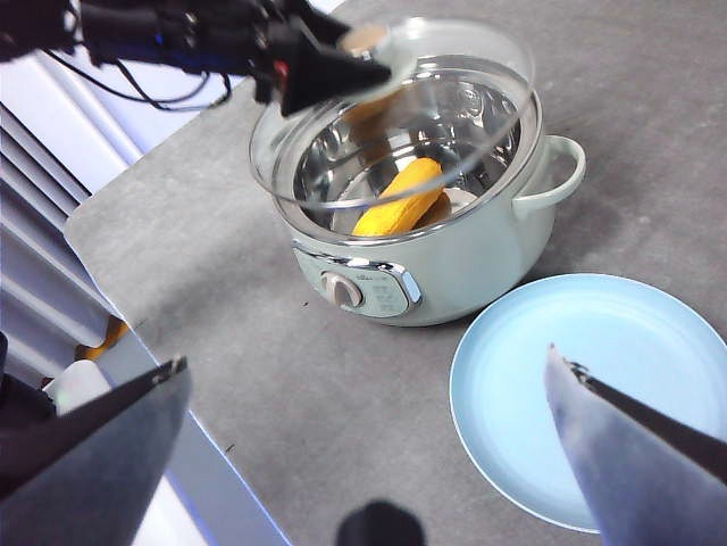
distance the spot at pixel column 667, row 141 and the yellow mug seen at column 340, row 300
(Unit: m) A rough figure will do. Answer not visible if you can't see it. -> not visible
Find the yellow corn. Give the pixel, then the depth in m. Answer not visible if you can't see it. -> column 399, row 205, 0.46 metres
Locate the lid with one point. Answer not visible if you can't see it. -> column 454, row 97
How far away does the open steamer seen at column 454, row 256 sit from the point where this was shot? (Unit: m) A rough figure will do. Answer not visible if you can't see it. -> About 0.38 metres from the camera.
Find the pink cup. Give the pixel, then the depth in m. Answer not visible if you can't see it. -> not visible
